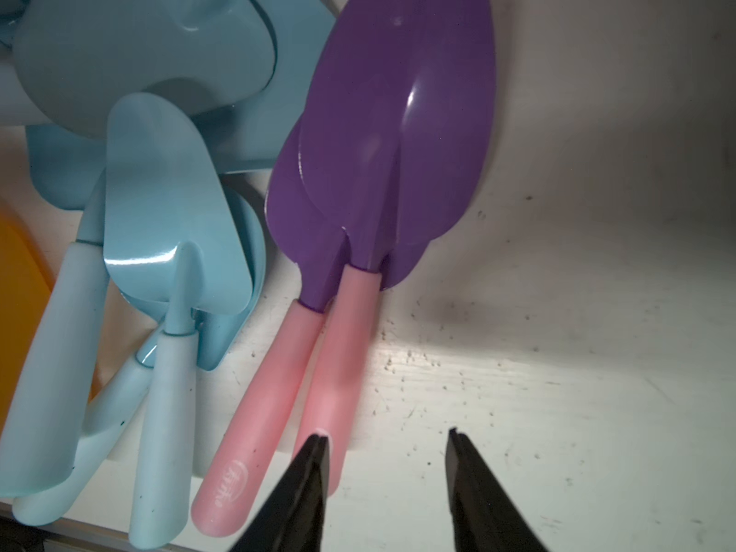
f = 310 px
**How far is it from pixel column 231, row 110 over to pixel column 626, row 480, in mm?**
241mm

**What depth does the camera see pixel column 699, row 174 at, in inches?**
4.4in

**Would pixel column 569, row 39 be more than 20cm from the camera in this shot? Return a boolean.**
false

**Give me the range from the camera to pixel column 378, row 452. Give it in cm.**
16.5cm

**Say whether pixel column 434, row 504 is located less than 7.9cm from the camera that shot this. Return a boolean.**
false

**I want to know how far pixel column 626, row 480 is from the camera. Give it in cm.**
13.8cm

